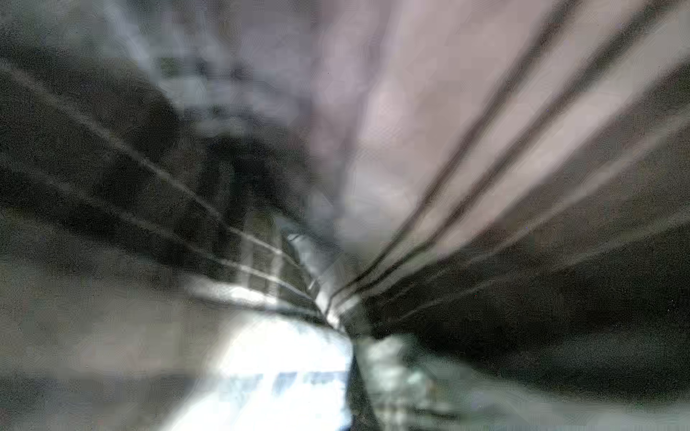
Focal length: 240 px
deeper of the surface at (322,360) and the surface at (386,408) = the surface at (322,360)
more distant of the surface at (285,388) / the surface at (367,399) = the surface at (367,399)
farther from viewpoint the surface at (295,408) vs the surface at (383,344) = the surface at (383,344)
